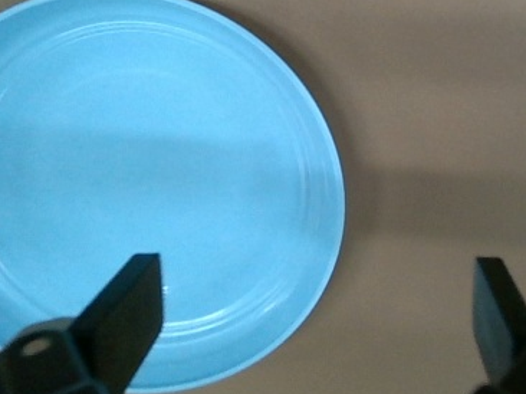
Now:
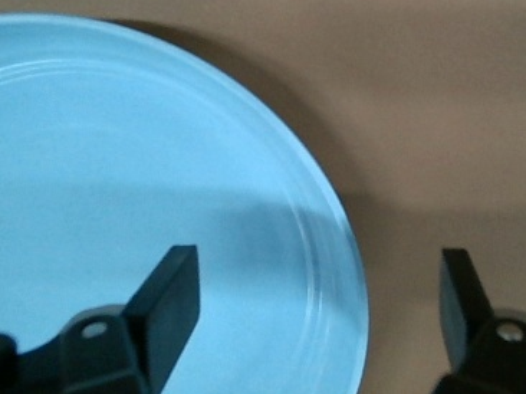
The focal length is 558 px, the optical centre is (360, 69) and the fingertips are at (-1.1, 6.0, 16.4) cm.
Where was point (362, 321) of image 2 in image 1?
[334, 250]
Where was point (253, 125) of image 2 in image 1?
[280, 89]
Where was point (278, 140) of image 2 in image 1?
[298, 102]
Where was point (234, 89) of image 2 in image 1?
[272, 58]
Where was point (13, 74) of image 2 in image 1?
[94, 30]
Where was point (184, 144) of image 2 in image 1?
[223, 97]
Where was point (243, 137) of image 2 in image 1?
[266, 99]
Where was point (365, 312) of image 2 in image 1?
[337, 244]
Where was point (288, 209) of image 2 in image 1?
[293, 159]
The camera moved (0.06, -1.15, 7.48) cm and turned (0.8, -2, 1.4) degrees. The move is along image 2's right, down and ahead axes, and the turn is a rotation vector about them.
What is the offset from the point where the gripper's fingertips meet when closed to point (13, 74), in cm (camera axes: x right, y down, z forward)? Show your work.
Match in image 1: (94, 30)
Lens distortion: small
Without the rotation = (94, 30) rotated by (-0.8, 2, -1.4) degrees = (117, 45)
Shift in x = 117 − 13 = 104 px
Pixels from centre = 117 − 360 = -243 px
Depth = (focal length × move right − pixels from centre × move ahead) / shift = (558 × 0.06 − (-243) × 7.48) / 104 = (33.48 − (-1817.64)) / 104 = 1851.12 / 104 = 17.8 cm
Right of the camera = (x − centre x) × depth / focal length = (13 − 360) × 17.8 / 558 = -11.1 cm
Down from the camera = (y − centre y) × depth / focal length = (74 − 69) × 17.8 / 558 = 0.2 cm
From the fingertips = (right, down, depth) − fingertips = (-11.1, 0.2, 17.8) − (-1.1, 6.0, 16.4) = (-10.0, -5.8, 1.4) cm
Would closing now pinch that exact spot? no
